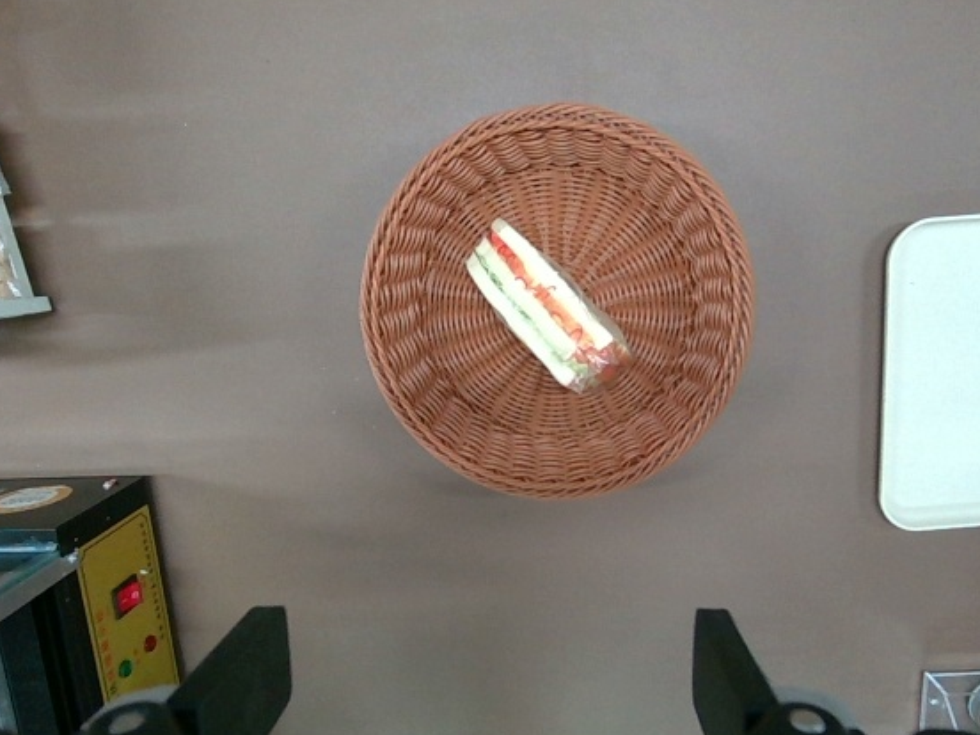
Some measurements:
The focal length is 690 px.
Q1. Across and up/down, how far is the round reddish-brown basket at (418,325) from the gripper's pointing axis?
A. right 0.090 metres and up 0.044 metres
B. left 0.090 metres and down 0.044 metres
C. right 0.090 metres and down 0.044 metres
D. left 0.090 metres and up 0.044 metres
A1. D. left 0.090 metres and up 0.044 metres

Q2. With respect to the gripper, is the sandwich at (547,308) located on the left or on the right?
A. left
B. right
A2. B. right

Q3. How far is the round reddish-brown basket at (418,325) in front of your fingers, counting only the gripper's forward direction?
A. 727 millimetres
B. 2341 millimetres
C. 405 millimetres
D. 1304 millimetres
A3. C. 405 millimetres

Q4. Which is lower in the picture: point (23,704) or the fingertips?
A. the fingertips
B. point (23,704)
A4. B. point (23,704)

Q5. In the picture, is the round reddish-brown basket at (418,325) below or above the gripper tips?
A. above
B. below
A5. A. above

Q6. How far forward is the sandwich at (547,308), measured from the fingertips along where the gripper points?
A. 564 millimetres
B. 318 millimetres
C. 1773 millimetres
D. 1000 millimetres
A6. B. 318 millimetres

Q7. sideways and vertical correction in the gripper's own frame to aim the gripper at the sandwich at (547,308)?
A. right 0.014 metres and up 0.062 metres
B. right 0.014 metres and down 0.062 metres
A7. A. right 0.014 metres and up 0.062 metres

